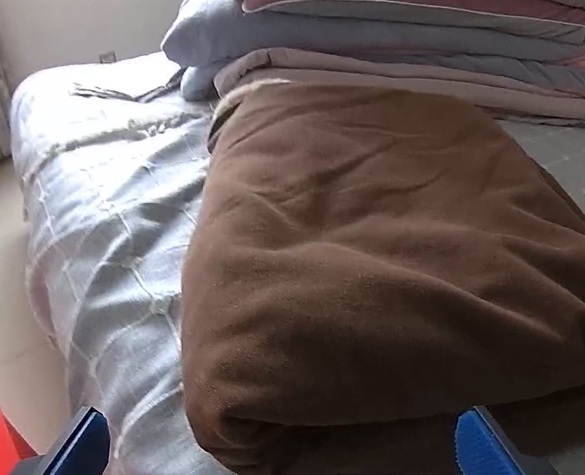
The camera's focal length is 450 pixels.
measured depth of the spot at (479, 454)	0.09 metres
the spot at (173, 92) range from camera	0.91 metres
nearer item, the spot at (124, 389) vs the spot at (550, 24)	the spot at (124, 389)
